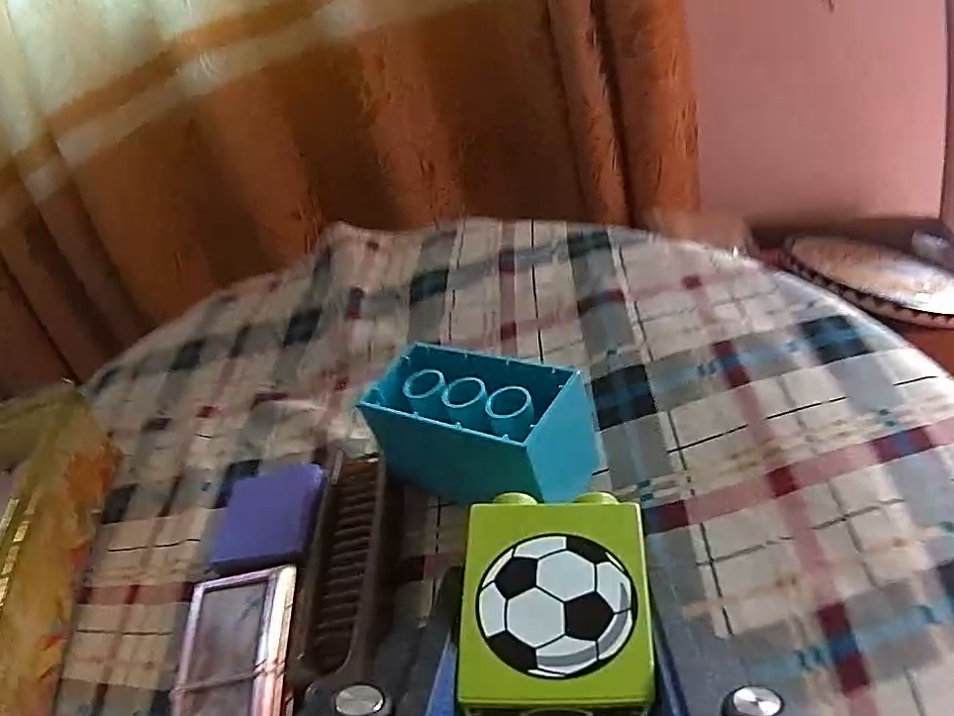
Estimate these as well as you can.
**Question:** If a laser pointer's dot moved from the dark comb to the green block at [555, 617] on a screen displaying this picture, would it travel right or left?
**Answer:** right

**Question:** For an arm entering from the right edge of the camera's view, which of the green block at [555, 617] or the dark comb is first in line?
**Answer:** the green block

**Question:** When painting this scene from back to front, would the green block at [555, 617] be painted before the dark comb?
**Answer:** no

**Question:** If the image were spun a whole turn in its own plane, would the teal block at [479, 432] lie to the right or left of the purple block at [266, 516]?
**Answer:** right

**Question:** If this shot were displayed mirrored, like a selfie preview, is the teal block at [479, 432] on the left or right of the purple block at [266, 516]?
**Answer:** left

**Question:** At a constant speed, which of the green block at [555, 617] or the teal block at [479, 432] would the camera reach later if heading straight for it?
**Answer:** the teal block

